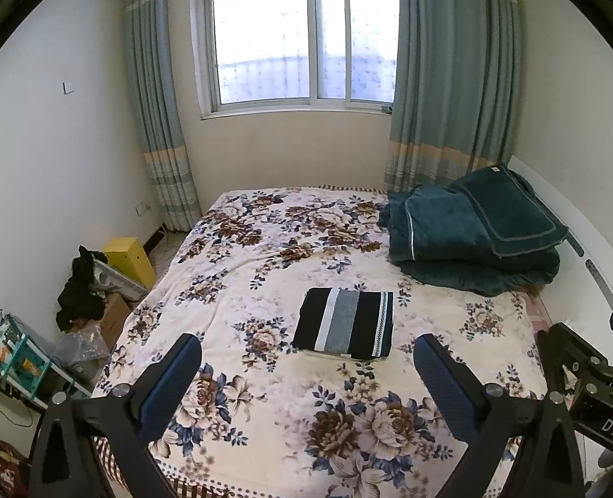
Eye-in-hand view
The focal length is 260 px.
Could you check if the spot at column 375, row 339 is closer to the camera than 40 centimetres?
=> No
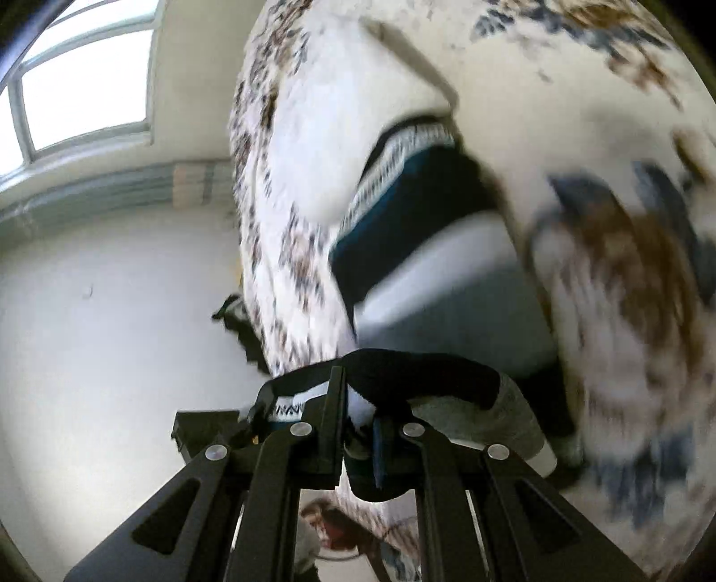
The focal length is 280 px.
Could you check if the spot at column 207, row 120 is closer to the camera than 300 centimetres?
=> Yes
